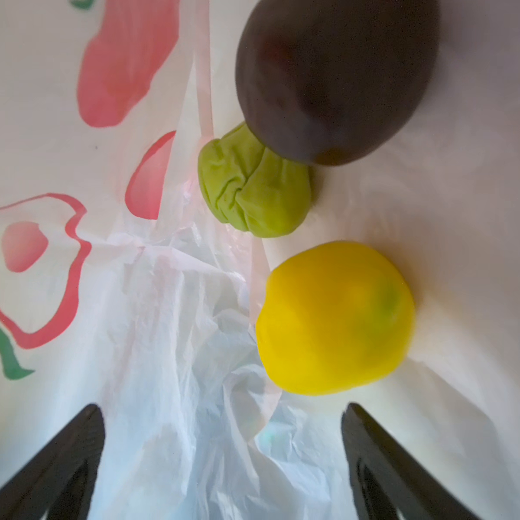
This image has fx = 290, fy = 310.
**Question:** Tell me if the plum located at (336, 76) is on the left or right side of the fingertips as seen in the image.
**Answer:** right

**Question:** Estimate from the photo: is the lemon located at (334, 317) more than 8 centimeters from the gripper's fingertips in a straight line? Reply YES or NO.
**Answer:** NO

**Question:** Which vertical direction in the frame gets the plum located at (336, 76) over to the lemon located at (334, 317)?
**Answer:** down

